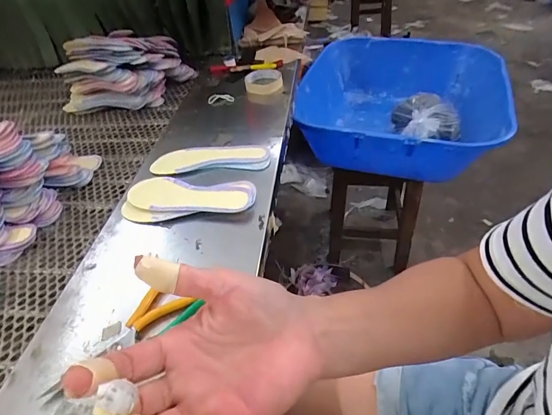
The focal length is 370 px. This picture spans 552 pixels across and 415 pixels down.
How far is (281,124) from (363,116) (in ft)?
1.983

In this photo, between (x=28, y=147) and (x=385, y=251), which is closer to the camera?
(x=28, y=147)

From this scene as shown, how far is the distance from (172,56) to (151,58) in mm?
91

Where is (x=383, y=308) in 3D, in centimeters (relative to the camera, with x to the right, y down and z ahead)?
(8.1, 7.6, 27.9)

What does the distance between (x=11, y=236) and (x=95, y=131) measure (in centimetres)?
31.2

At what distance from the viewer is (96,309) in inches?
16.34

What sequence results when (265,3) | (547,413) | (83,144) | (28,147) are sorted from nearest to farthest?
(547,413) < (28,147) < (83,144) < (265,3)

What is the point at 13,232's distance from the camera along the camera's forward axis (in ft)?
1.733

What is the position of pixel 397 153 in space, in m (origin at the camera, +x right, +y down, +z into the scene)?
(0.266, -0.118, 0.801)

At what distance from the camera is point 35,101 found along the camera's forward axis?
0.891 metres

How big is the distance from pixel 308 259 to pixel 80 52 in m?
0.940

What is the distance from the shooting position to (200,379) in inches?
8.03

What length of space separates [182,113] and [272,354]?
1.930 ft

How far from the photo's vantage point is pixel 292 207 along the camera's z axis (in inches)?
59.51

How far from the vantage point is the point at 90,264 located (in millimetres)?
470

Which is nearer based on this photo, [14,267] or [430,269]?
[430,269]

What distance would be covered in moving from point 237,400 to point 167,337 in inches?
2.06

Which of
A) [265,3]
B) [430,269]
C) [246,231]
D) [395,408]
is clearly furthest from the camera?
[265,3]

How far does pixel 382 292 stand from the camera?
30.0 cm

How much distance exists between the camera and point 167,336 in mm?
210

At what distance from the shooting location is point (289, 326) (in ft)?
0.729

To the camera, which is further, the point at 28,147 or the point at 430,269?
the point at 28,147

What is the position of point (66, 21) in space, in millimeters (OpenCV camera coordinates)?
(-533, -473, 933)
